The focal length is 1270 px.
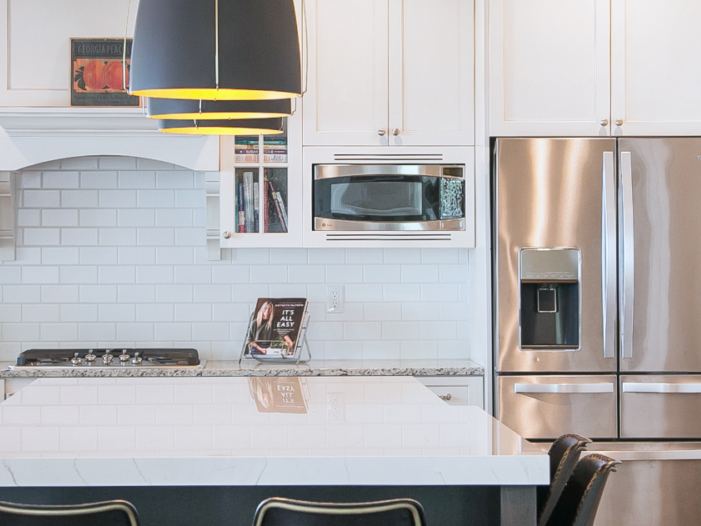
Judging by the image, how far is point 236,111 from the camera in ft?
11.0

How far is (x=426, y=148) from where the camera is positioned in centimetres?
536

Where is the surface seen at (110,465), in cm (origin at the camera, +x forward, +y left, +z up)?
(255, 49, -41)

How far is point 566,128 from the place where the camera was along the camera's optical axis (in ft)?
17.3

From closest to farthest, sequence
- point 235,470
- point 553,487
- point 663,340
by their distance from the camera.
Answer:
point 235,470
point 553,487
point 663,340

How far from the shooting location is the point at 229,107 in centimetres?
336

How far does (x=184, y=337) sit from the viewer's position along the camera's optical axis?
5.66 m

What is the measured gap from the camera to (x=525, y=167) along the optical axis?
17.1 ft

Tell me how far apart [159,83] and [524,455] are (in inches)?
45.2

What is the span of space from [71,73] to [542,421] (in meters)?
2.39

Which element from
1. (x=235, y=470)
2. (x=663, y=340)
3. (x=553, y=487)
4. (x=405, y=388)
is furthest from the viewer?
(x=663, y=340)

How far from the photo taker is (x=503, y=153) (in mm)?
5200

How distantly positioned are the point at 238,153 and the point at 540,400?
1.60m

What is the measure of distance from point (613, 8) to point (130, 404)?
2.91m

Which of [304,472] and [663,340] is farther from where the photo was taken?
[663,340]

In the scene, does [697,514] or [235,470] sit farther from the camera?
[697,514]

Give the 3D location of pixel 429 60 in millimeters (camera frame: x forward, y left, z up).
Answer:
(5377, -328, 850)

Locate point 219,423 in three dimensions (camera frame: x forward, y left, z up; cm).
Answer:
(303, 31, -38)

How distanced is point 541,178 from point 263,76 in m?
2.52

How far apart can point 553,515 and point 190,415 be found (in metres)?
0.92

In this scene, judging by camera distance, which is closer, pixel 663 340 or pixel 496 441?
pixel 496 441

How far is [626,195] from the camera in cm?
520

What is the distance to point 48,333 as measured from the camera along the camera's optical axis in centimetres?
559
